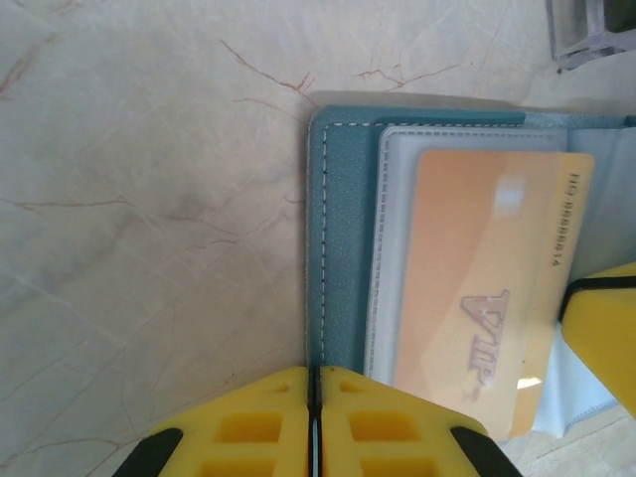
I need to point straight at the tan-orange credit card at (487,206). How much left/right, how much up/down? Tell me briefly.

About 4.0 cm right and 3.9 cm up.

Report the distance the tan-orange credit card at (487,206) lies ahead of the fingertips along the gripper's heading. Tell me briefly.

Approximately 1.8 cm.

